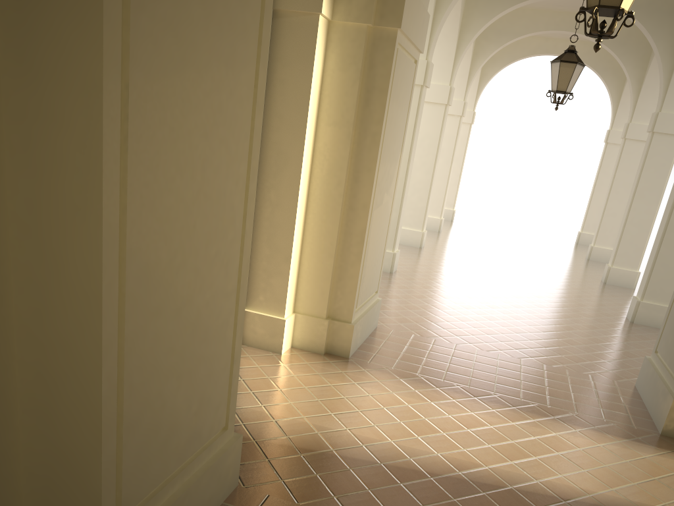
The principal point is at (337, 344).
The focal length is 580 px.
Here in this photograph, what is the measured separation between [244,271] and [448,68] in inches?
492

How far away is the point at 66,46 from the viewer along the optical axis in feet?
6.76

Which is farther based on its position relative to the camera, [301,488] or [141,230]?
[301,488]

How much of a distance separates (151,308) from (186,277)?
32 cm

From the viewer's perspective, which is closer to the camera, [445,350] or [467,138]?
[445,350]

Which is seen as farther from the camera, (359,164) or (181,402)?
(359,164)

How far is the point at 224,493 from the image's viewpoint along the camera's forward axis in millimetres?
4008

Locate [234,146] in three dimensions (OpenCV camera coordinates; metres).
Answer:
(-0.55, -1.07, 3.10)

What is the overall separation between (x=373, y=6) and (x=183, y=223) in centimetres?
416

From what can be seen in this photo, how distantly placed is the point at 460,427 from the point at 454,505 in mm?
1372

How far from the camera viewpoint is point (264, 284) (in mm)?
6628

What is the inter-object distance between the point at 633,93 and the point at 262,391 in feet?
51.9

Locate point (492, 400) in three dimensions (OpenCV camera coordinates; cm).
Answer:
(172, 62, 638)

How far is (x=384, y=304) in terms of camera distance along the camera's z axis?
9492 mm

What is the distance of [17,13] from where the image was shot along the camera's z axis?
6.81 feet

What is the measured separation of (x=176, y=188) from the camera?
2658 mm

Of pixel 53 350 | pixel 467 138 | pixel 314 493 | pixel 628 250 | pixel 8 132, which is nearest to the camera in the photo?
pixel 8 132

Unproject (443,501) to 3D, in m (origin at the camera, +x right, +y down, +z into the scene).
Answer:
(0.82, 1.19, 4.42)

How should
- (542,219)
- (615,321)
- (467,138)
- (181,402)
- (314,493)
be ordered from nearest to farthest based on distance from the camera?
(181,402)
(314,493)
(615,321)
(467,138)
(542,219)

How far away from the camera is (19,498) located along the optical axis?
2789 mm

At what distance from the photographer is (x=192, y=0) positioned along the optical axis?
2.45 meters

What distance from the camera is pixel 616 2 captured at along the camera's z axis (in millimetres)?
3862

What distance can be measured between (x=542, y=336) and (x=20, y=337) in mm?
8009
